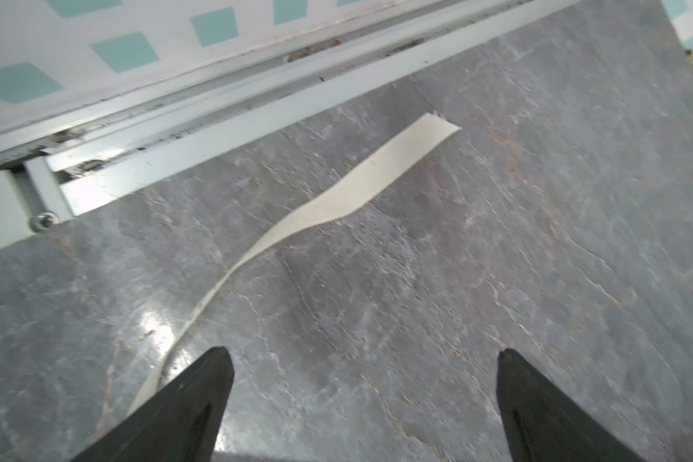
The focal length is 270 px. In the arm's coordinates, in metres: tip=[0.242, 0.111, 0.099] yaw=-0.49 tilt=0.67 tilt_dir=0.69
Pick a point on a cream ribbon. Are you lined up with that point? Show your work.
Cream ribbon: pixel (410, 146)
Spot straight below the gripper: (319, 311)
Offset right in the picture ≈ 0.069 m
Offset up in the picture ≈ 0.113 m
Picture right, in the arm's axes = (cos(yaw), sin(yaw)) = (cos(-0.49), sin(-0.49)) = (0.882, -0.471)
Picture up, in the arm's axes = (-sin(yaw), cos(yaw)) = (0.471, 0.882)
Move = offset right × picture right + offset up × picture up = 0.069 × (0.882, -0.471) + 0.113 × (0.471, 0.882) = (0.114, 0.067) m
Goal = tip + move = (0.242, 0.111) + (0.114, 0.067) = (0.356, 0.178) m
Length of the move = √(0.114² + 0.067²) = 0.132 m
Lined up (within 0.02 m)? 0.132 ≥ 0.02, so no
